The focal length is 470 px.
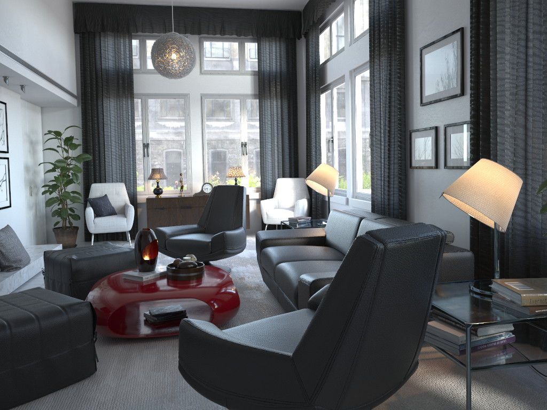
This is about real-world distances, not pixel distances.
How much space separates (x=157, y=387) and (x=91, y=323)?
0.46 metres

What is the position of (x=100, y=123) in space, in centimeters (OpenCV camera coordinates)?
(-240, -87, 656)

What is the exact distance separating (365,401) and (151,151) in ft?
19.1

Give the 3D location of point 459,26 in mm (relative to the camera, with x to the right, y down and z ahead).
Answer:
(1294, -1107, 3291)

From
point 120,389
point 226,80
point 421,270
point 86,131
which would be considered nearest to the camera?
point 421,270

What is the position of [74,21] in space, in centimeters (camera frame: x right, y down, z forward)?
(-275, -228, 655)

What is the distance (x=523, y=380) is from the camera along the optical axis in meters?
2.17

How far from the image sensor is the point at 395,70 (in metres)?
4.15

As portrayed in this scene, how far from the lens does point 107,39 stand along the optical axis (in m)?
6.55

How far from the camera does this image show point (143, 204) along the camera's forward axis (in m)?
6.84

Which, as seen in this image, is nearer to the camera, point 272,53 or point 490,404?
point 490,404

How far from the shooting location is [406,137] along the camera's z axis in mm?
4129

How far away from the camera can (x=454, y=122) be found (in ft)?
11.1

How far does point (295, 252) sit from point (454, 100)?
5.20 feet

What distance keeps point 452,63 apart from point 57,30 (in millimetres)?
4548

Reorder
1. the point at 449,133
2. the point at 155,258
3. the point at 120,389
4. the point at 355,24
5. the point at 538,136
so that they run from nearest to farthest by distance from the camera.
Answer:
the point at 120,389, the point at 538,136, the point at 155,258, the point at 449,133, the point at 355,24

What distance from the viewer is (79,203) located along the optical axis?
6.68 metres

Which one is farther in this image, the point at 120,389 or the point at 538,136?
the point at 538,136

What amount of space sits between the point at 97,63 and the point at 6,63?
2678mm

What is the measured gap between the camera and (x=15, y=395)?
6.63ft

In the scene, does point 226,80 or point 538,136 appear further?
point 226,80

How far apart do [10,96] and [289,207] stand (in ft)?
12.2

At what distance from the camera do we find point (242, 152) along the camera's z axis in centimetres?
701
